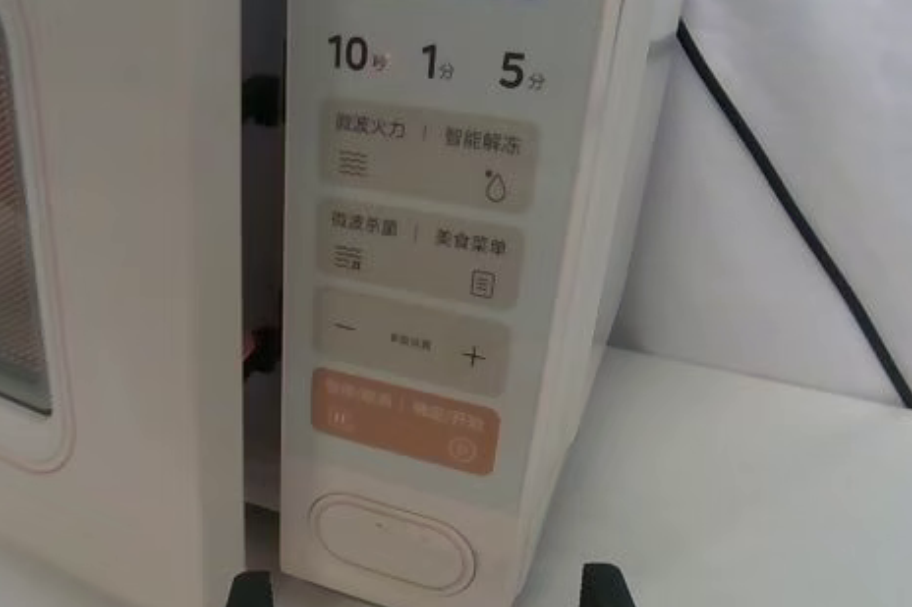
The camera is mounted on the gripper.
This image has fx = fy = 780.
**The oval door button @ (392,549) and the key panel @ (415,252): which one is nearer to the camera?**
key panel

**Could you tell me how long the oval door button @ (392,549) is in the real world (cm)? Digits only.**
5.6

**If I drew a straight line from the oval door button @ (392,549) to the key panel @ (415,252), how long would it be (cm)? Digits only.**
10.2

